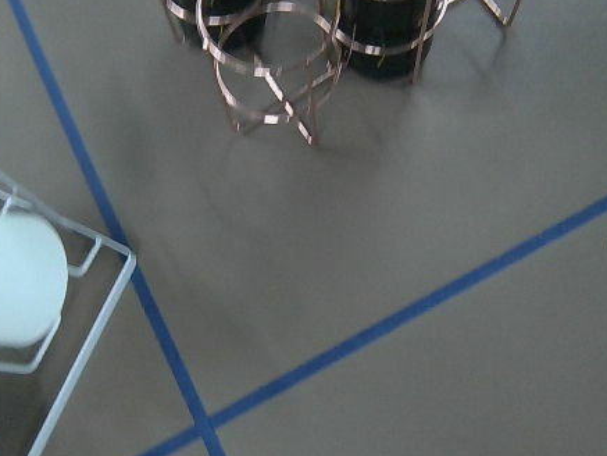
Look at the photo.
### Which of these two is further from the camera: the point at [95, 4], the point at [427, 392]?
the point at [95, 4]

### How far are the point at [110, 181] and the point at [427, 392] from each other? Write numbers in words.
twenty-seven centimetres

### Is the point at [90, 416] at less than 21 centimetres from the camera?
no

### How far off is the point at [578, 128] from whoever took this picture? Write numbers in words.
forty-eight centimetres

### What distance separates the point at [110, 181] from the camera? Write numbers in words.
forty-eight centimetres

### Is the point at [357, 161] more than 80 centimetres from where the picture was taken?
no

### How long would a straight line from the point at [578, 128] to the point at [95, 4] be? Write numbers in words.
thirty-nine centimetres

